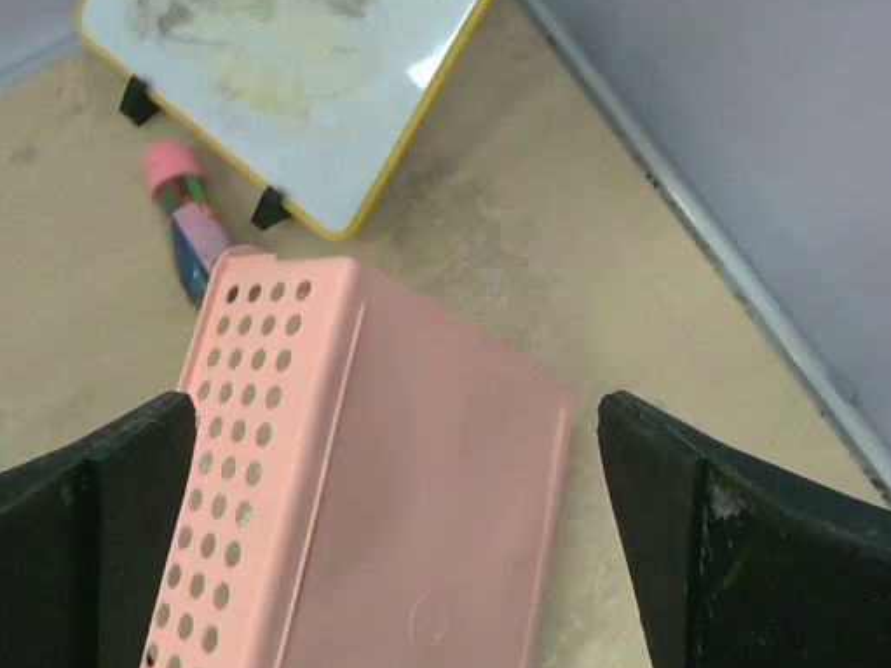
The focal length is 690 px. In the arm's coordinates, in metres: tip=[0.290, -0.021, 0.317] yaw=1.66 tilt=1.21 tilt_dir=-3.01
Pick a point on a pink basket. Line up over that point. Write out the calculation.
Pink basket: pixel (351, 590)
Going straight down, the gripper lands at: (443, 483)
Offset right in the picture ≈ -0.034 m
Offset up in the picture ≈ -0.044 m
Picture right, in the arm's axes = (cos(yaw), sin(yaw)) = (cos(1.66), sin(1.66)) = (-0.089, 0.996)
Picture up, in the arm's axes = (-sin(yaw), cos(yaw)) = (-0.996, -0.089)
Move = offset right × picture right + offset up × picture up = -0.034 × (-0.089, 0.996) + (-0.044) × (-0.996, -0.089) = (0.047, -0.030) m
Target = tip + move = (0.290, -0.021) + (0.047, -0.030) = (0.337, -0.051) m
Length of the move = √(0.047² + (-0.030)²) = 0.056 m
Lined up before the move (within 0.02 m)? 0.056 ≥ 0.02, so no
